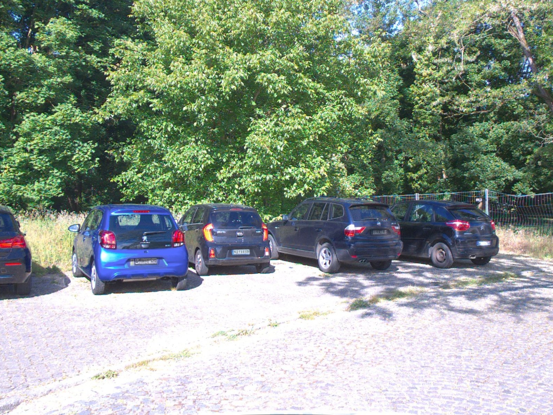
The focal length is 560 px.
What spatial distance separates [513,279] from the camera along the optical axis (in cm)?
1219

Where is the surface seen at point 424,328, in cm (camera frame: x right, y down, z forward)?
(190, 148, 716)

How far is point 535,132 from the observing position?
117ft

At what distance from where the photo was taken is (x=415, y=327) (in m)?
7.13

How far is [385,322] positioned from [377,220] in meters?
5.11

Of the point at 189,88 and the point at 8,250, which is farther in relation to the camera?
the point at 189,88

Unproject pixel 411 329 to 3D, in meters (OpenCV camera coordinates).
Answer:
(1.71, 1.48, 7.08)

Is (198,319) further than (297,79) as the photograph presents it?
No

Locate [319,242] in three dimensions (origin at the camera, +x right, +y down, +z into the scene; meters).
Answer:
(1.01, 0.80, 13.18)

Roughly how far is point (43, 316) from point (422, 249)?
991 centimetres

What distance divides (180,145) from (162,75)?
2526mm

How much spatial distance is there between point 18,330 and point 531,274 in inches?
436

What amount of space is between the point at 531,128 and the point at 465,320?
32112mm

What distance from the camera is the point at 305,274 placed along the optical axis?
41.1ft

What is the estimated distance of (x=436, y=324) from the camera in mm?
7363

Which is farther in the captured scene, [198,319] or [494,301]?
[494,301]

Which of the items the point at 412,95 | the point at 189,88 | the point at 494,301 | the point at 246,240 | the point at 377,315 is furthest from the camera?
the point at 412,95

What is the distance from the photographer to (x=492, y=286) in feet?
36.4

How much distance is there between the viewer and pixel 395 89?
38.7 metres

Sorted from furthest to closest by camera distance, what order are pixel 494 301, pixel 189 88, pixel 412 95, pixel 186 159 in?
1. pixel 412 95
2. pixel 186 159
3. pixel 189 88
4. pixel 494 301

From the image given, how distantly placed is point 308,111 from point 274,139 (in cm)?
249

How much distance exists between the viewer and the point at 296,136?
66.5 ft

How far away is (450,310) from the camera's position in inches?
332
